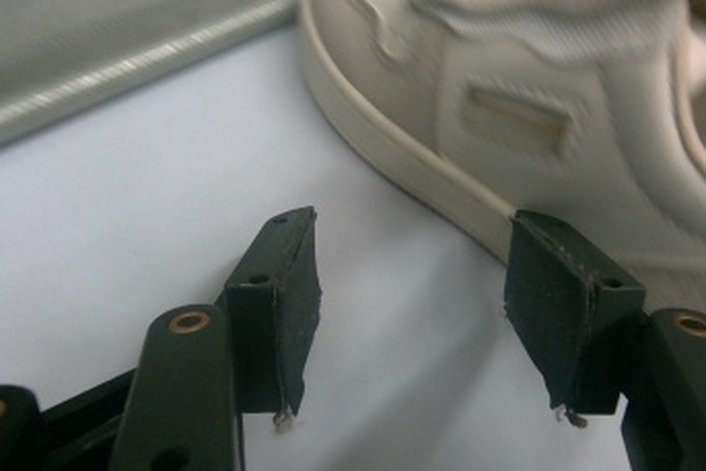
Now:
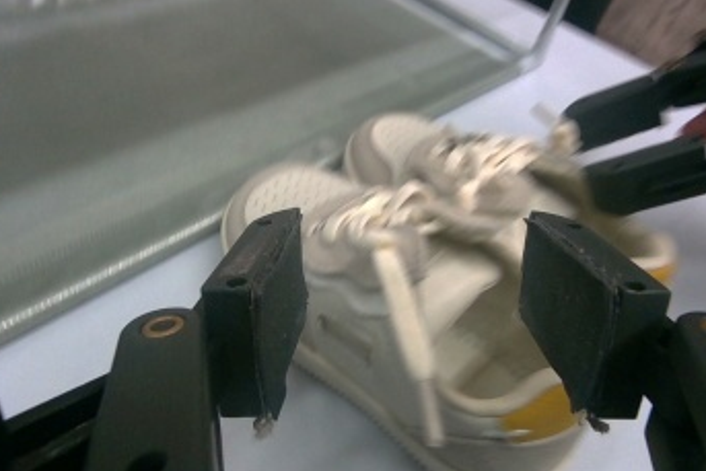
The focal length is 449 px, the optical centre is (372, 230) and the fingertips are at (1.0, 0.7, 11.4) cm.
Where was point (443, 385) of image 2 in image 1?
out of view
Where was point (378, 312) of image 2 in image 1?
[595, 52]
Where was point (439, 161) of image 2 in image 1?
out of view
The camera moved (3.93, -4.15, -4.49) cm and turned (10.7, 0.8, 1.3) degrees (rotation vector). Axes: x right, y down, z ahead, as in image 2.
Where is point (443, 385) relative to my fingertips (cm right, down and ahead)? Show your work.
Match in image 1: out of view, so can't triangulate
Depth ≈ 12.7 cm
Right of the camera = (x - centre x) · depth / focal length = (443 - 372) · 12.7 / 449 = 2.0 cm
Down from the camera = (y - centre y) · depth / focal length = (385 - 230) · 12.7 / 449 = 4.4 cm
From the fingertips = (right, down, depth) - fingertips = (2.0, 4.4, 12.7) - (1.0, 0.7, 11.4) = (1.0, 3.7, 1.3) cm
Between the fingers? no
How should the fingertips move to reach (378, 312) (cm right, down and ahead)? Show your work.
Match in image 1: (595, 52)
Lens distortion: small
With the camera's turn undone = (595, 52) rotated by (-10.7, -0.8, -1.3) degrees = (573, 140)
Shift in x = 573 - 378 = 195 px
Pixels from centre = 573 - 372 = 201 px
Depth = (focal length · move right - pixels from centre · move ahead) / shift = (449 · 3.93 - 201 · (-4.49)) / 195 = (1764.57 - (-902.49)) / 195 = 2667.06 / 195 = 13.7 cm
Right of the camera = (x - centre x) · depth / focal length = (378 - 372) · 13.7 / 449 = 0.2 cm
Down from the camera = (y - centre y) · depth / focal length = (312 - 230) · 13.7 / 449 = 2.5 cm
From the fingertips = (right, down, depth) - fingertips = (0.2, 2.5, 13.7) - (1.0, 0.7, 11.4) = (-0.8, 1.8, 2.3) cm
Between the fingers? no
